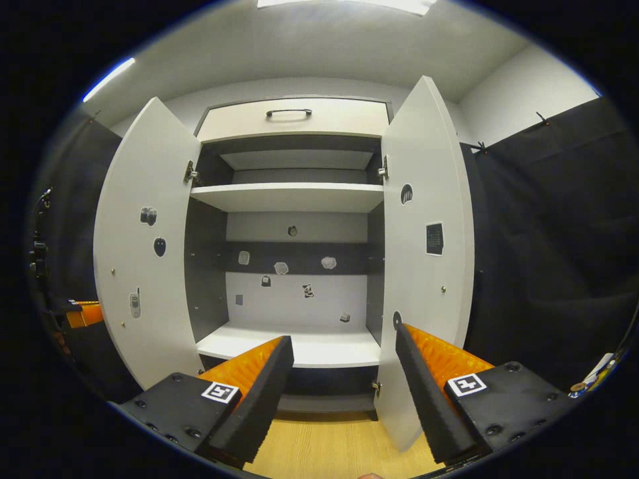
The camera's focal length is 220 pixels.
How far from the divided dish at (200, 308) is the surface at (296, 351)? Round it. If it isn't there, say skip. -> skip
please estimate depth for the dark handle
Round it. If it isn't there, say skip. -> The distance from the camera to the dark handle is 17 inches.
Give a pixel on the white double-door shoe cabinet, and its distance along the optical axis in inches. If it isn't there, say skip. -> (292, 197), 20 inches
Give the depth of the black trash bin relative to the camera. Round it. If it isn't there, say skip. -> skip
